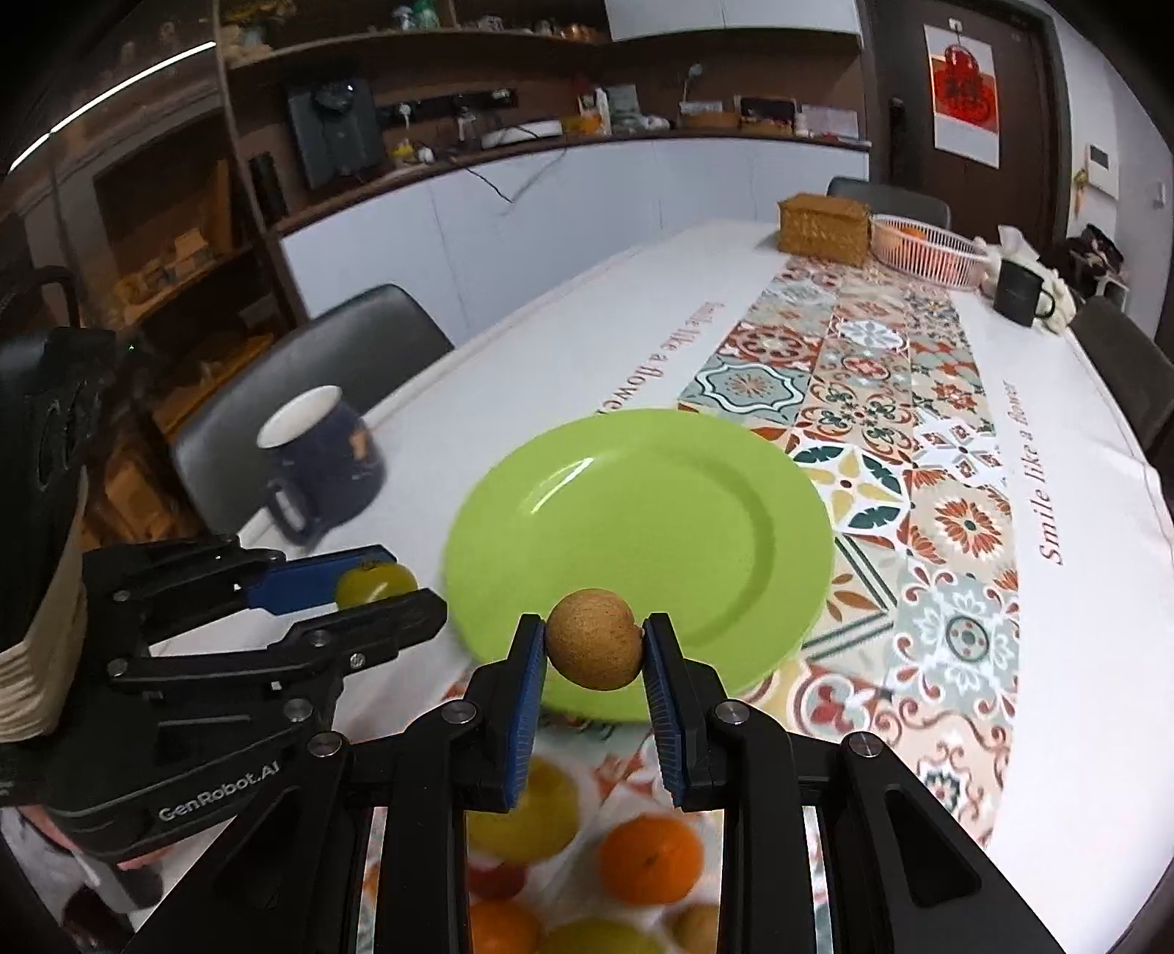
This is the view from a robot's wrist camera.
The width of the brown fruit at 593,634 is 2.3 centimeters.
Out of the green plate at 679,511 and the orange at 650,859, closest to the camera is the orange.
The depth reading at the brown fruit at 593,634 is 10.3 centimeters.
